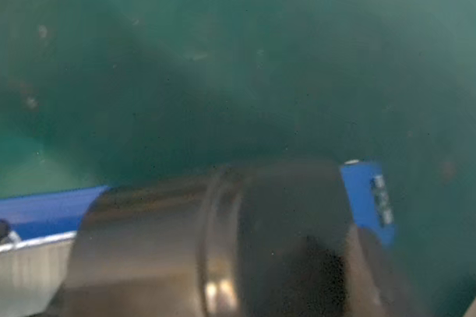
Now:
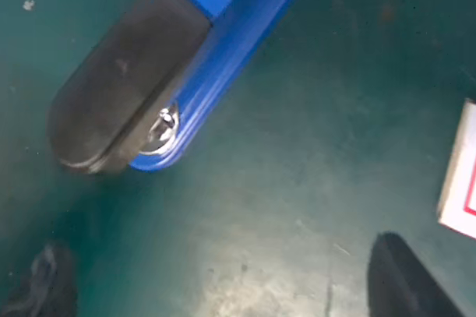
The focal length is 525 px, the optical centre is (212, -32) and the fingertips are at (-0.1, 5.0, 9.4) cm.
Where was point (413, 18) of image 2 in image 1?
[466, 187]
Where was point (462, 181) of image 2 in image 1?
out of view
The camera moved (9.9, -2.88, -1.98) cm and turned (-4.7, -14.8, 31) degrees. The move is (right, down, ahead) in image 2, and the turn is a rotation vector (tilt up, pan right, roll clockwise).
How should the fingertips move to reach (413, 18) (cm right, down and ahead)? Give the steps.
Match in image 1: (466, 187)
Lens distortion: small
Corrected for the turn = (466, 187) rotated by (4.7, 14.8, -31) degrees = (735, -50)
Shift in x = 735 - 413 = 322 px
Pixels from centre = 735 - 212 = 523 px
Depth = (focal length * move right - pixels from centre * move ahead) / shift = (525 * 9.9 - 523 * (-1.98)) / 322 = (5197.5 - (-1035.54)) / 322 = 6233.04 / 322 = 19.4 cm
Right of the camera: about 7.4 cm
Down from the camera: about 1.7 cm
From the fingertips = (right, down, depth) - fingertips = (7.4, 1.7, 19.4) - (-0.1, 5.0, 9.4) = (7.5, -3.3, 10.0) cm
Is that point where the fingertips would close? no
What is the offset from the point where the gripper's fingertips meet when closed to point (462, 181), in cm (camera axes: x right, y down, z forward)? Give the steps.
Match in image 1: out of view, so can't triangulate
Depth by eye: about 17.5 cm
Right of the camera: about 8.3 cm
Down from the camera: about 6.7 cm
From the fingertips = (right, down, depth) - fingertips = (8.3, 6.7, 17.5) - (-0.1, 5.0, 9.4) = (8.4, 1.7, 8.1) cm
Is that point where the fingertips would close? no
